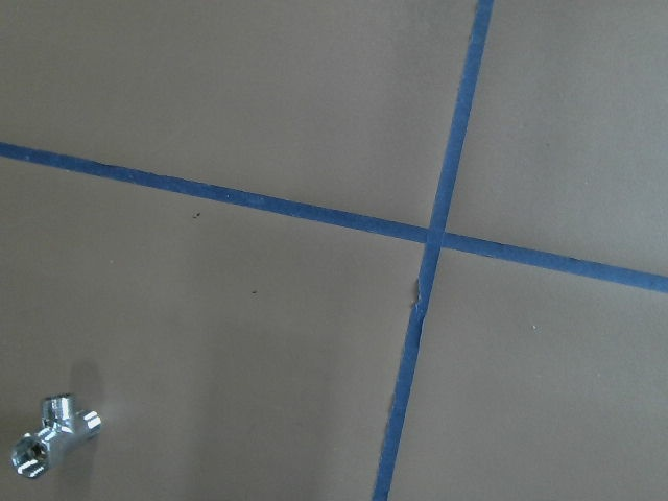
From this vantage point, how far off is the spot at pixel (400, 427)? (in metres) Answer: 0.318 metres
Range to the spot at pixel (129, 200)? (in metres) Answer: 0.335 metres
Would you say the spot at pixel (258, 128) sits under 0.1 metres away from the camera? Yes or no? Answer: no
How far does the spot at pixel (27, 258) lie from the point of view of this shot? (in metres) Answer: 0.340 metres
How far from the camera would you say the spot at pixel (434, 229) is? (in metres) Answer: 0.318 metres
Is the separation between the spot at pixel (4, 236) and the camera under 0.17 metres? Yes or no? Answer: no
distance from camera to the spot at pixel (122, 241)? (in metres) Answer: 0.335 metres
